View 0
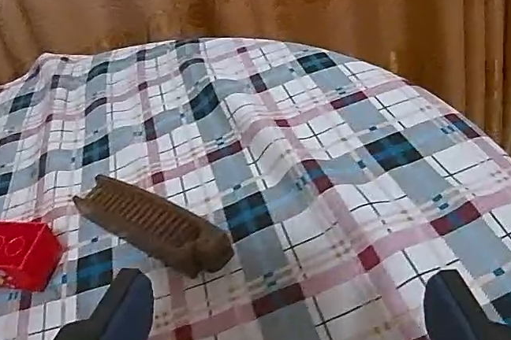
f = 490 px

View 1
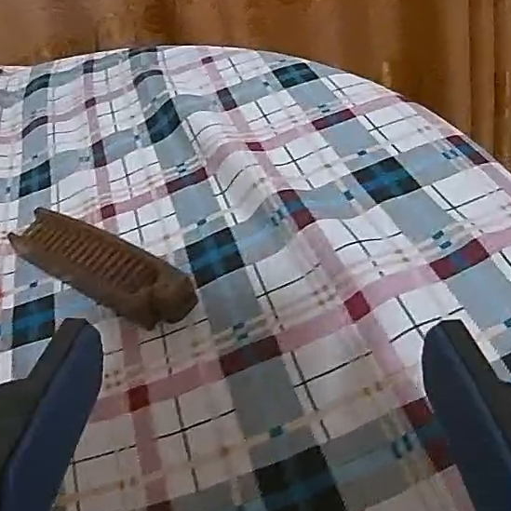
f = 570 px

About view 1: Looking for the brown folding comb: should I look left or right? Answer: Left
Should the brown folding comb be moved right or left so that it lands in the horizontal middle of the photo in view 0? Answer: Right
